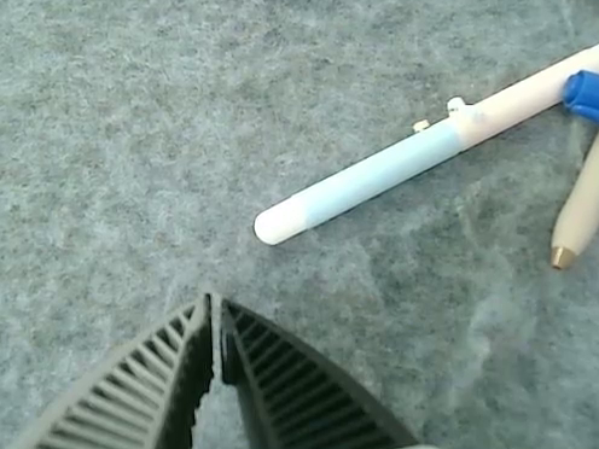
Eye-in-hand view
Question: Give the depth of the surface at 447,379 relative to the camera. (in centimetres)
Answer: 15.3

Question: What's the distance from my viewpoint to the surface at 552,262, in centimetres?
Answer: 16.5

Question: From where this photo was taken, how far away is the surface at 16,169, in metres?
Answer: 0.192

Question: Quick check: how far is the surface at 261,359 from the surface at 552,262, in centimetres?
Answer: 10.1

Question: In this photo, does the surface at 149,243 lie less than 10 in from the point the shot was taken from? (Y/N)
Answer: Y

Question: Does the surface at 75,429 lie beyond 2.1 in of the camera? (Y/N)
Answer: Y

